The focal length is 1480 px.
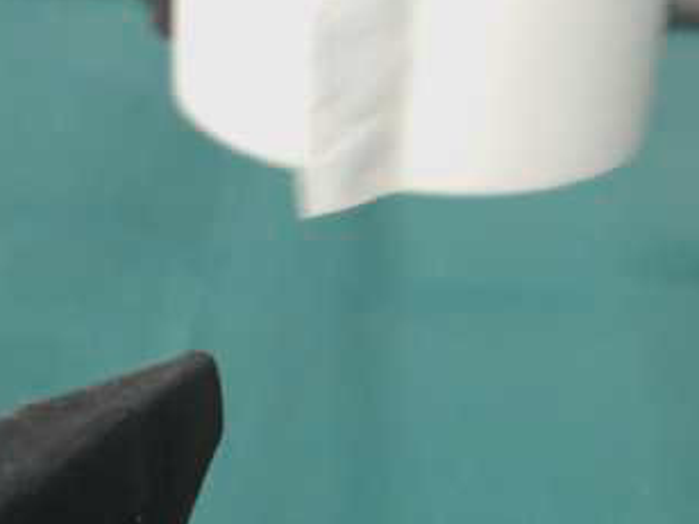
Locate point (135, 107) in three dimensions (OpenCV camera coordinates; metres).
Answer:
(-0.102, -0.074, 0.723)

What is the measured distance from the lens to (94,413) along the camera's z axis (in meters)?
0.127

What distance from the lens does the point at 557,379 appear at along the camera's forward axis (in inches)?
21.29

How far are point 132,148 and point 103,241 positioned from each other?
0.256 feet

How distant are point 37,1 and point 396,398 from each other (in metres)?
0.394

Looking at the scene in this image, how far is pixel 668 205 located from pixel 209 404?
515 millimetres

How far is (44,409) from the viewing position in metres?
0.129

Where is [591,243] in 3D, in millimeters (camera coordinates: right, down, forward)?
(102, -8, 620)

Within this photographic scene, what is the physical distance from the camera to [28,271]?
60.5 cm

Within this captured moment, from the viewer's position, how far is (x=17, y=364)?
1.819 feet

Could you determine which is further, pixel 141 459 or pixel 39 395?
pixel 39 395

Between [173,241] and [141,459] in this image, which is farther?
[173,241]

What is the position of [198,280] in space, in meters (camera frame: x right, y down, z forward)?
(-0.060, 0.007, 0.597)

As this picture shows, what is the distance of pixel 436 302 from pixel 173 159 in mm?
162

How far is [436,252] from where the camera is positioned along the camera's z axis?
0.613m

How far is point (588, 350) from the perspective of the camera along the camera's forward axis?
556 mm

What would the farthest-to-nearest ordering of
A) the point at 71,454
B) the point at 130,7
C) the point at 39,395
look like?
1. the point at 130,7
2. the point at 39,395
3. the point at 71,454

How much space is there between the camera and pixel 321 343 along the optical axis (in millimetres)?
561

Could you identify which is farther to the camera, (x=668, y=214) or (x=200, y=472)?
(x=668, y=214)

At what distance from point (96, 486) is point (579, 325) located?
464 millimetres

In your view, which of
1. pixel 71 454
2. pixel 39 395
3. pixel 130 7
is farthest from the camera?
pixel 130 7

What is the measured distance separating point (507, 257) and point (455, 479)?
0.142 meters

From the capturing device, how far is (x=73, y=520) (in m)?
0.114
